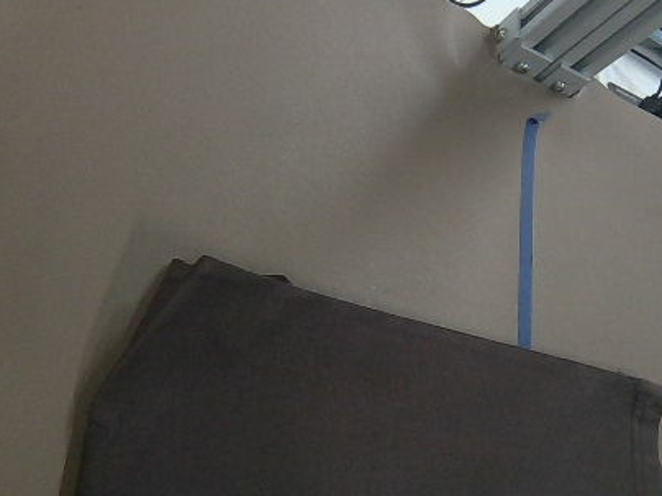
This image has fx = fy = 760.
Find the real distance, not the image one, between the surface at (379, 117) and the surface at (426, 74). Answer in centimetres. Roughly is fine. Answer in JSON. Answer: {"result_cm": 5}
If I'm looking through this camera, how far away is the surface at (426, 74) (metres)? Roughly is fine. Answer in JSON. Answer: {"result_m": 0.47}
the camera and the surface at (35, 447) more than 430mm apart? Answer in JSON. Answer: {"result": false}
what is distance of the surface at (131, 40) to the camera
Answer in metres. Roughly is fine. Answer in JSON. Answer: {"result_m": 0.39}
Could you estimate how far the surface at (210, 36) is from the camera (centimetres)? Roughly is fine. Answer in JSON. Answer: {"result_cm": 41}
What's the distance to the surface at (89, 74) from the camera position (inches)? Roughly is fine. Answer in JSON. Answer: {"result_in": 15}
